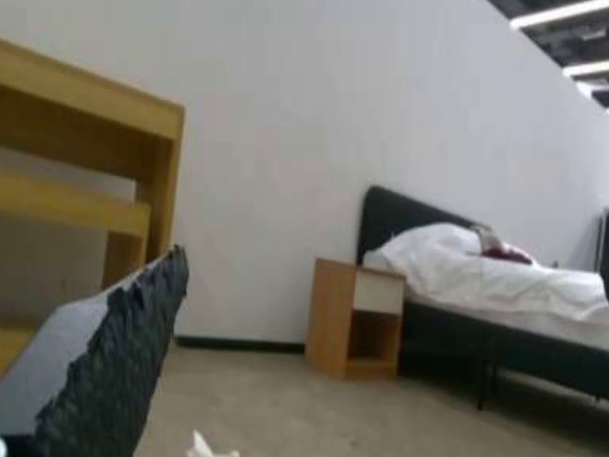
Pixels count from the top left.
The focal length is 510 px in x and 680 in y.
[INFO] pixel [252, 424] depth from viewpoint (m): 1.6
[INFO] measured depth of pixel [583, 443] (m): 2.1
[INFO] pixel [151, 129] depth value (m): 2.0
